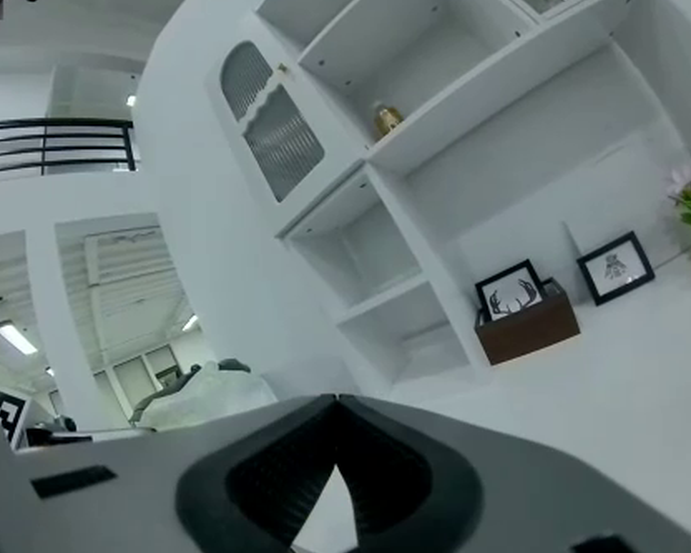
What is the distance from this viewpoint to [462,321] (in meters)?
0.455

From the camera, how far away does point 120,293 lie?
2.643m

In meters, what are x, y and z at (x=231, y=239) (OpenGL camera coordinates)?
(-0.564, 0.182, -1.172)

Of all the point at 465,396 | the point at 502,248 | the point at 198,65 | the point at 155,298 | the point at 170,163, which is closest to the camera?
the point at 465,396

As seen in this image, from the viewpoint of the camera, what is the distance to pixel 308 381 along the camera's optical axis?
1.075 metres

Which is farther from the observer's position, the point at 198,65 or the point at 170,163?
the point at 170,163

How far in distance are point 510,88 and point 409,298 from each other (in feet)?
1.948

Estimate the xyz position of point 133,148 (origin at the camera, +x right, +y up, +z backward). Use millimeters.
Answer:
(-2107, 1280, -1888)

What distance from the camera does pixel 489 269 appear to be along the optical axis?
1.987 feet

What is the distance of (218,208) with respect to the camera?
1187 millimetres

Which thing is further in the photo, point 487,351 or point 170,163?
point 170,163

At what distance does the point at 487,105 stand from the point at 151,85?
2514mm

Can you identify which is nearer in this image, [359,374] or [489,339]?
[489,339]

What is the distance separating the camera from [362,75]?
0.607 meters

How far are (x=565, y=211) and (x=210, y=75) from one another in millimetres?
1116

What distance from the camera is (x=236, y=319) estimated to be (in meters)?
1.293

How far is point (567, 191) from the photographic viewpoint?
463 millimetres

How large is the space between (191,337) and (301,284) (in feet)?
19.217

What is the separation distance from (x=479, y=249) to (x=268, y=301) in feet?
2.886

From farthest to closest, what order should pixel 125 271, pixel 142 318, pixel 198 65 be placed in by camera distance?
pixel 142 318 → pixel 125 271 → pixel 198 65

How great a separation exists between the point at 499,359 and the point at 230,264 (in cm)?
120.8

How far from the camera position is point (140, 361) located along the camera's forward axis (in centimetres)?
509.8

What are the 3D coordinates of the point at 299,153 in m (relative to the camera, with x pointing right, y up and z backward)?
(-0.103, 0.278, -0.529)
